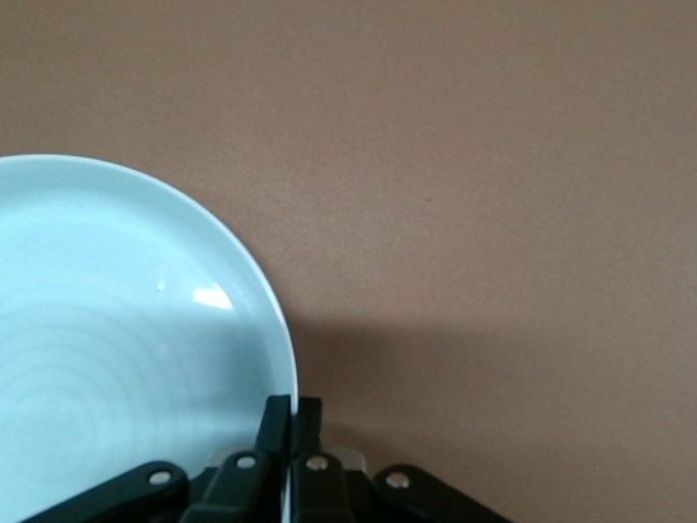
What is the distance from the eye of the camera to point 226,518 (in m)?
0.09

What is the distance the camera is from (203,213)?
0.531ft

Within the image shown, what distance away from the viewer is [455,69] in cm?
19.0

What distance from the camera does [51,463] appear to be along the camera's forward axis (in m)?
0.17

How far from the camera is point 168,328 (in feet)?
0.57

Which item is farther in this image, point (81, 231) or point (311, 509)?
point (81, 231)

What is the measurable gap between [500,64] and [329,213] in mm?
90

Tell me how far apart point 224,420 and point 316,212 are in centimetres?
8.2

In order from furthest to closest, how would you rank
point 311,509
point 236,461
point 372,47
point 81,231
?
point 372,47
point 81,231
point 236,461
point 311,509

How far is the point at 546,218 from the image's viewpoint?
18.9 centimetres

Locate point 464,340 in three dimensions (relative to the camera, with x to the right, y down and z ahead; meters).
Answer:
(0.043, 0.029, 0.184)

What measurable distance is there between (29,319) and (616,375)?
0.707 feet

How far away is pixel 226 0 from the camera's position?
185mm

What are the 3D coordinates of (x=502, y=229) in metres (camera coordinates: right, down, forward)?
(0.058, -0.012, 0.188)

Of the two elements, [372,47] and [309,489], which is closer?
[309,489]

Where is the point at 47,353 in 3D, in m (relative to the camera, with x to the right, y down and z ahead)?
(-0.107, 0.033, 0.171)

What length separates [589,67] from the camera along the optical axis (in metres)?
0.19

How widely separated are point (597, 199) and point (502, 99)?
0.175 ft

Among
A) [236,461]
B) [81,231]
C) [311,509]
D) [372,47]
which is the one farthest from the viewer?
[372,47]

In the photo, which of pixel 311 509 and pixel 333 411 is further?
pixel 333 411

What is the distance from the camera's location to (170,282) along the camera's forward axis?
0.17 meters

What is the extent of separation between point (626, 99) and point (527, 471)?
14.8 cm

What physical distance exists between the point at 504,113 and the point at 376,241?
0.07 m
